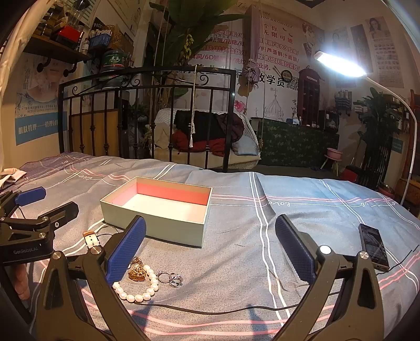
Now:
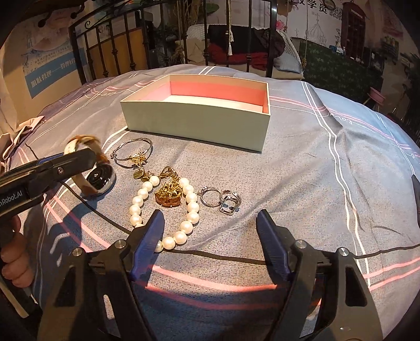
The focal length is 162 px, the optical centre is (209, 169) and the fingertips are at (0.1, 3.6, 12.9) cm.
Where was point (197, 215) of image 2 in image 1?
[157, 286]
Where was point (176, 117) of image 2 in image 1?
[140, 222]
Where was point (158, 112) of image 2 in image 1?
[127, 216]
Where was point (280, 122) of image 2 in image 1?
[221, 219]
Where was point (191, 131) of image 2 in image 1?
[152, 232]
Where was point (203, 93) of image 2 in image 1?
[162, 195]
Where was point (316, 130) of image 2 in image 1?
[251, 222]
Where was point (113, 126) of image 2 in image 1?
[93, 217]
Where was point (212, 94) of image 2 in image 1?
[169, 196]
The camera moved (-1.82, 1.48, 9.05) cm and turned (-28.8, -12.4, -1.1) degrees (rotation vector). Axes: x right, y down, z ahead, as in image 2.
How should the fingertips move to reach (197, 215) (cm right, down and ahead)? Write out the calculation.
Match in image 1: (157, 286)
Lens distortion: too large to triangulate
Depth by eye ≈ 12.0 cm
Right of the camera = (x − centre x) × depth ÷ focal length = (197 − 209) × 12.0 ÷ 162 = -0.9 cm
Down from the camera = (y − centre y) × depth ÷ focal length = (215 − 169) × 12.0 ÷ 162 = 3.4 cm
Offset = (right, down, depth) − fingertips = (-0.9, 3.4, 12.0) − (0.1, 3.6, 12.9) = (-1.0, -0.2, -0.9) cm
Would the fingertips close on that exact spot? yes
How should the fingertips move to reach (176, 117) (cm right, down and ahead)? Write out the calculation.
Match in image 1: (140, 222)
Lens distortion: too large to triangulate
Depth by eye ≈ 18.4 cm
Right of the camera ≈ -4.0 cm
Down from the camera ≈ -6.2 cm
Offset = (right, down, depth) − fingertips = (-4.0, -6.2, 18.4) − (0.1, 3.6, 12.9) = (-4.1, -9.8, 5.5) cm
Would the fingertips close on that exact spot? no
